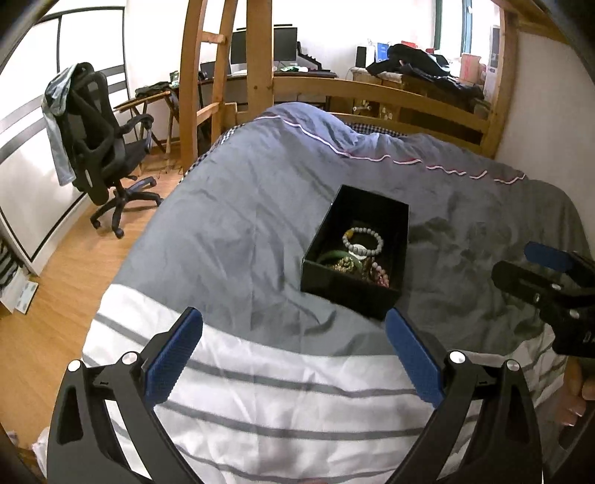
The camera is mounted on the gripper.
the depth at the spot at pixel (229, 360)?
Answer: Approximately 19.7 centimetres.
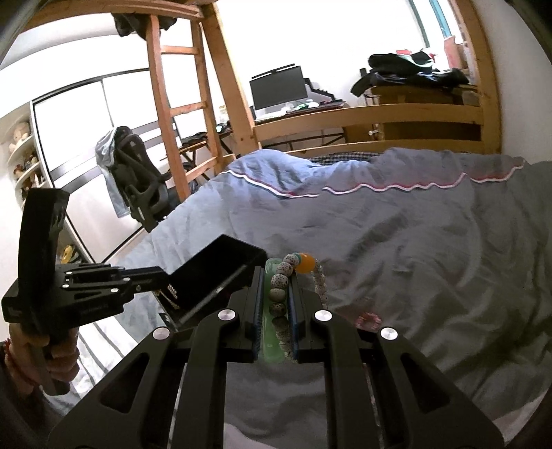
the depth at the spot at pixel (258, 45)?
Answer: Approximately 160.7 centimetres.
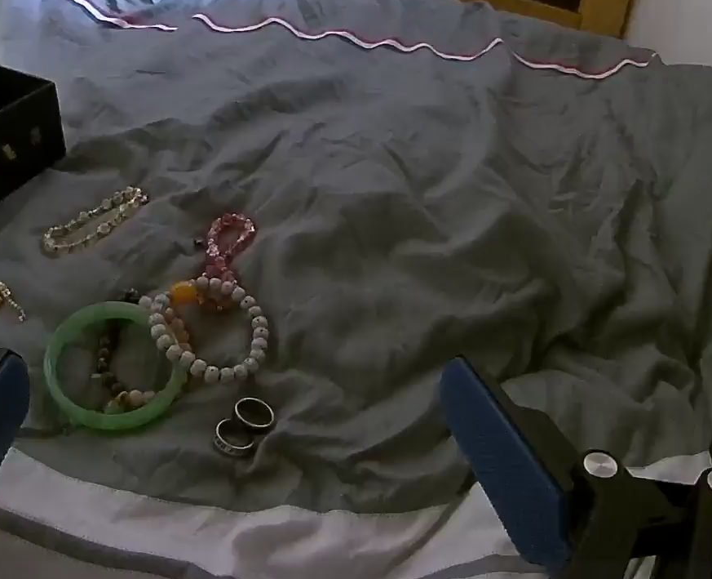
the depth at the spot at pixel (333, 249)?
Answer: Approximately 30.8 centimetres.
